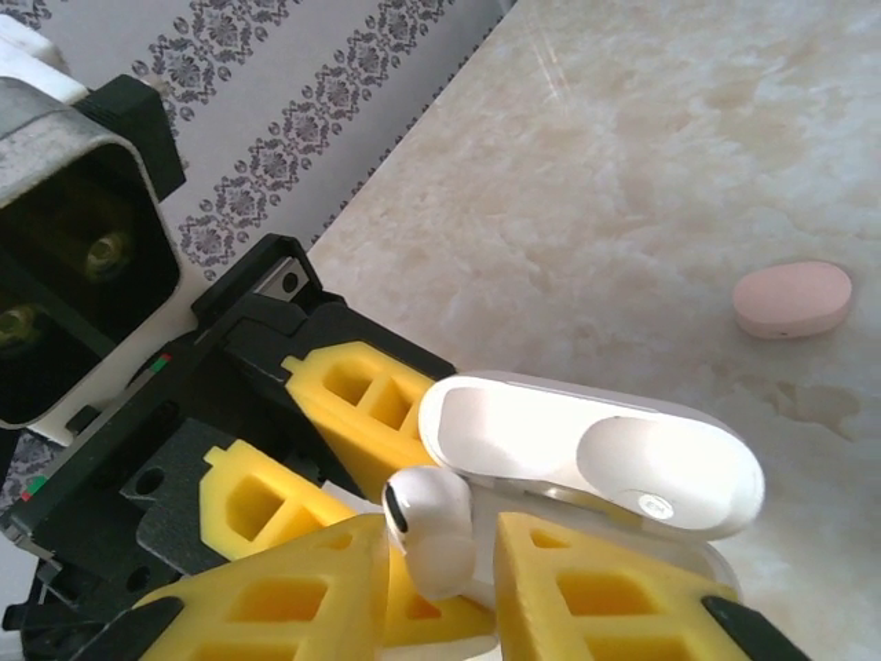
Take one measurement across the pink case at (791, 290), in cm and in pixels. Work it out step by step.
True span ≈ 4.4 cm
Opposite edges: (788, 263), (797, 337)
Span in the image = sqrt((797 - 788)^2 + (337 - 263)^2) = 75 px
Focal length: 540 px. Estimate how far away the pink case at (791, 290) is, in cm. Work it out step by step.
Distance from the camera = focal length * true span / span in the image = 540 * 4.4 / 75 = 31.7 cm
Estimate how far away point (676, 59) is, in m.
0.49
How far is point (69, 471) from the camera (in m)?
0.11
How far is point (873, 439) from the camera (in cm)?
27.5
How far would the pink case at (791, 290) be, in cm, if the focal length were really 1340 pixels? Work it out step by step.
Distance from the camera = focal length * true span / span in the image = 1340 * 4.4 / 75 = 78.6 cm
